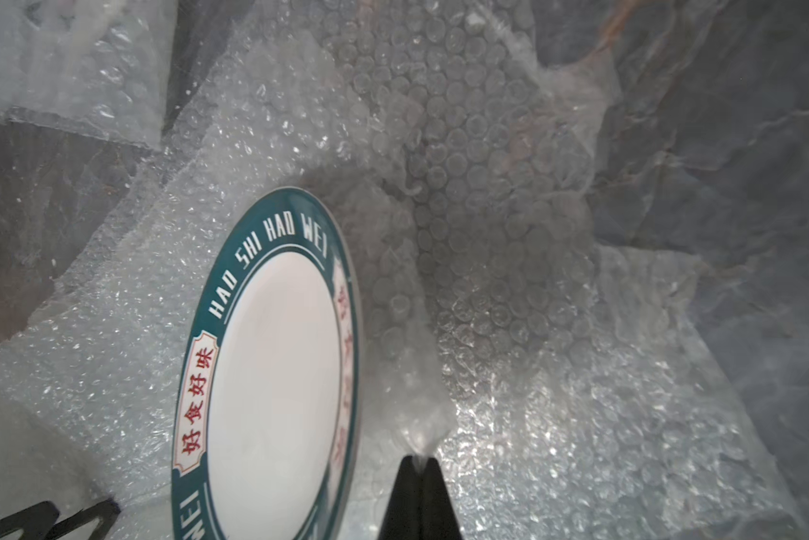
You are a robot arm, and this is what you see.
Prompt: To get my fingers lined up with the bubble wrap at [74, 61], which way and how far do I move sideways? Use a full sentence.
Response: Measured left/right from the fingertips, the bubble wrap at [74, 61] sits 20.9 cm to the left.

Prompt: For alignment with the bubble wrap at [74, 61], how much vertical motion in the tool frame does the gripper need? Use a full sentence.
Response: In the wrist view, the vertical jog that puts the tool tip in line with the bubble wrap at [74, 61] is 11.5 cm up.

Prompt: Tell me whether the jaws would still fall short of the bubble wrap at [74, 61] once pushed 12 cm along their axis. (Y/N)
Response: Y

